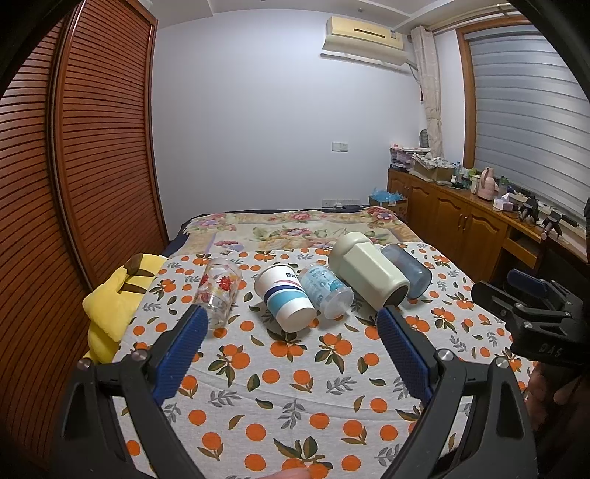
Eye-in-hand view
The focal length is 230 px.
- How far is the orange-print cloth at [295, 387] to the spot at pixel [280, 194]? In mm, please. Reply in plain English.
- Straight-line distance, the orange-print cloth at [295, 387] to the spot at pixel [280, 194]: 2134 mm.
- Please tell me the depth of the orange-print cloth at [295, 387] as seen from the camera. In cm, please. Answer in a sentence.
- In camera coordinates, the orange-print cloth at [295, 387] has a depth of 22.4 cm.
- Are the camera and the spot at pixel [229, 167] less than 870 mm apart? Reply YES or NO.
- NO.
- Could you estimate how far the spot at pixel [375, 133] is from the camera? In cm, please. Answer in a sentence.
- The spot at pixel [375, 133] lies at roughly 206.6 cm from the camera.
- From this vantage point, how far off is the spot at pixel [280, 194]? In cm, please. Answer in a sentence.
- The depth of the spot at pixel [280, 194] is 224.4 cm.
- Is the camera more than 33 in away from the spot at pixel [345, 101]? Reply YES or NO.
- YES.
